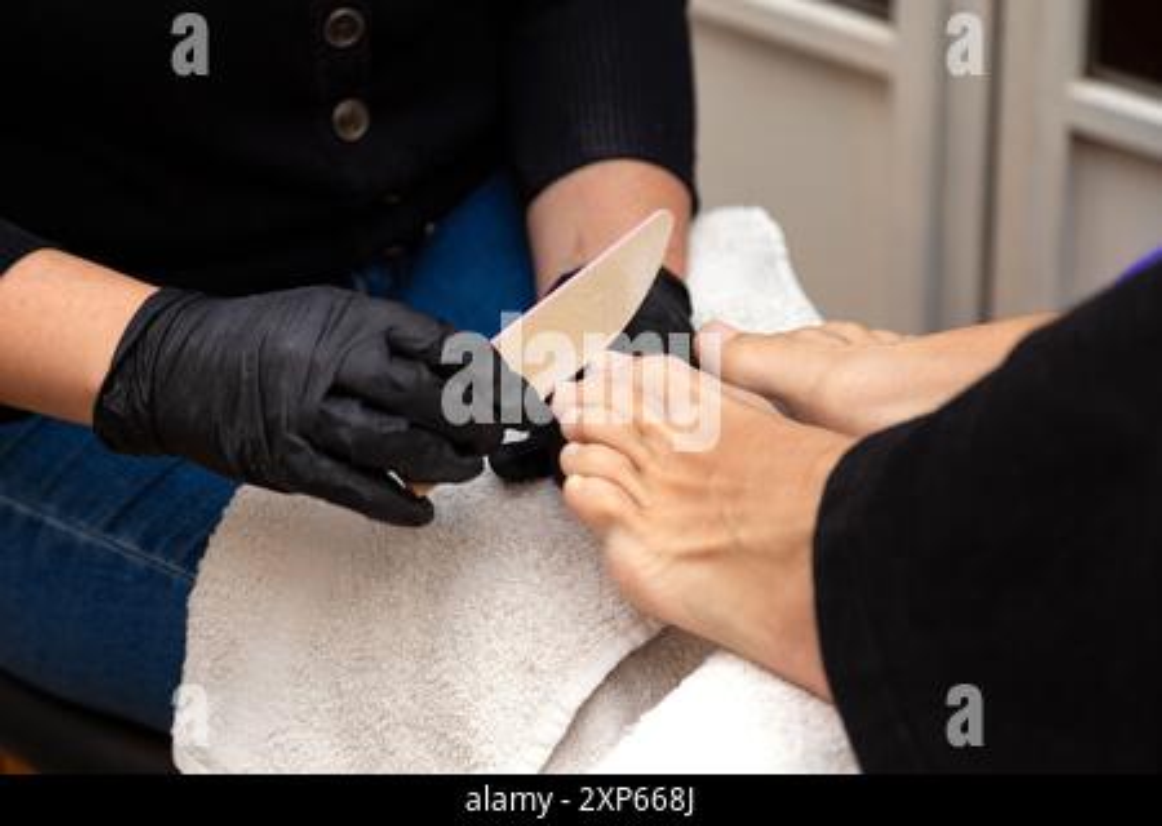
Input: Give the 3D distance separating the nail file at (584,311) and the point at (770,442).
Output: 0.12 metres
Input: Quick one: depth of the nail file at (584,311)?
Output: 1.51 metres
Input: Who is nearer to the camera, the black latex glove at (295,396) or the point at (1057,132)?
Output: The black latex glove at (295,396)
Input: Is the white towel at (479,623) farther from the camera than the point at (546,174)? Write 1 for yes and 0 for no.
Output: 0
